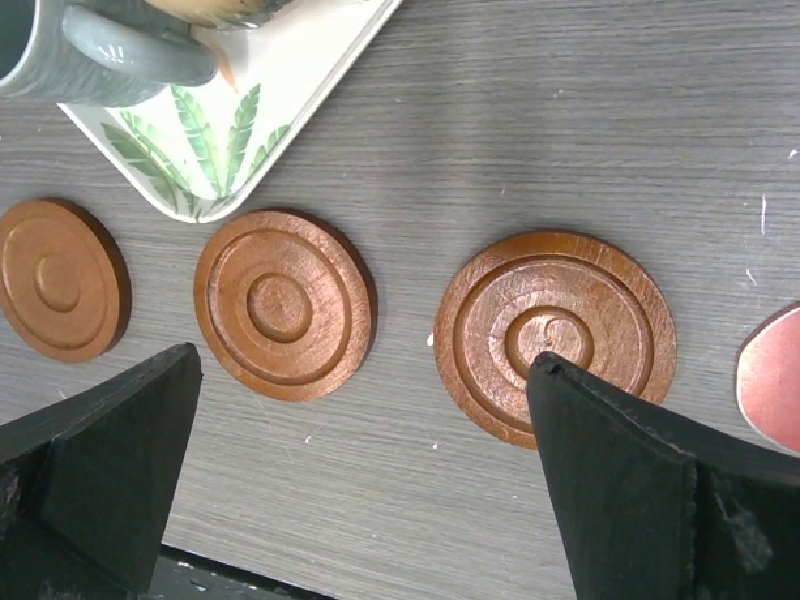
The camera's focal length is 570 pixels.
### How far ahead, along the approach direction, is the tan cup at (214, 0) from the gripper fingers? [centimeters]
12.9 cm

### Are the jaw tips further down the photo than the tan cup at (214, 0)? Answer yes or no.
yes

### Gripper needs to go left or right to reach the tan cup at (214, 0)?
left

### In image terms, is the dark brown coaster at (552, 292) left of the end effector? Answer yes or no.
no

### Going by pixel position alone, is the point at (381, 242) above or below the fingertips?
above

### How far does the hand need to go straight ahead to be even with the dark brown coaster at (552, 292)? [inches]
3.3 in

